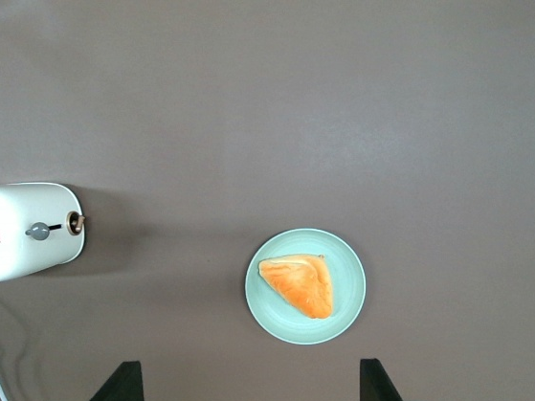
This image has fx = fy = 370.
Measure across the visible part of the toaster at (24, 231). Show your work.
Actual span ≈ 13.4 cm
Endpoints: (21, 183), (28, 274)
Span in the image = √((28 - 21)² + (274 - 183)²) = 91 px
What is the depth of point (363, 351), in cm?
65.3
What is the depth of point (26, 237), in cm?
48.6
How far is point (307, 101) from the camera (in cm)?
59.9
